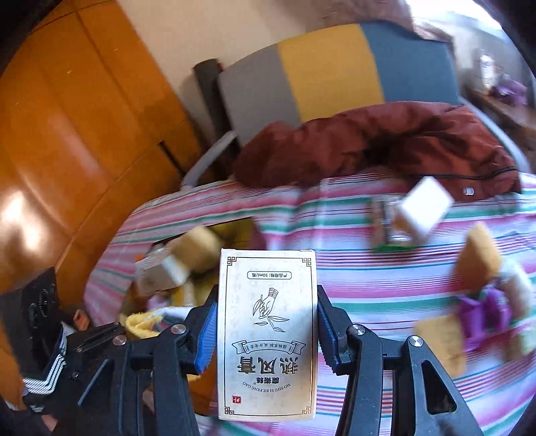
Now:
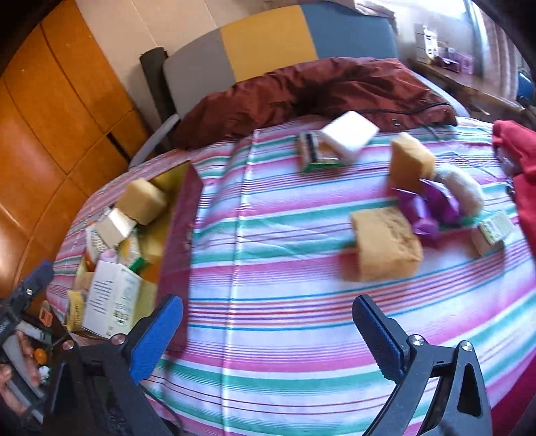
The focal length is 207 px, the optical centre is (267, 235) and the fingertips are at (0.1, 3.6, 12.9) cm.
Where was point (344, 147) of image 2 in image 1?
[418, 226]
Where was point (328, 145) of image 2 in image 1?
[403, 221]
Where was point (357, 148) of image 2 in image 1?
[430, 227]
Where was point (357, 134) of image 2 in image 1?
[432, 211]
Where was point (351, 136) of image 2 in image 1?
[426, 213]
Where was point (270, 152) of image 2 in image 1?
[339, 215]
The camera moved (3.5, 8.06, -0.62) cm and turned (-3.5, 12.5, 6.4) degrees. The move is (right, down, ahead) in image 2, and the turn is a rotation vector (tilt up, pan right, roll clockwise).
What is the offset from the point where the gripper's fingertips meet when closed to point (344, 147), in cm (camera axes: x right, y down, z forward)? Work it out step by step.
In image 1: (418, 226)
Lens distortion: too large to triangulate
Estimated depth: about 25.4 cm
Right of the camera: about 10.7 cm
Down from the camera: about -12.1 cm
Offset = (right, down, depth) - fingertips = (10.7, -12.1, 25.4) - (0.1, 3.6, 12.9) = (10.6, -15.7, 12.5) cm
Between the fingers? no
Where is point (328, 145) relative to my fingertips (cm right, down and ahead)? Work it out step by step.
In image 1: (403, 221)
Lens distortion: too large to triangulate
Estimated depth: about 27.1 cm
Right of the camera: about 9.0 cm
Down from the camera: about -13.1 cm
Offset = (right, down, depth) - fingertips = (9.0, -13.1, 27.1) - (0.1, 3.6, 12.9) = (8.9, -16.7, 14.2) cm
Between the fingers? no
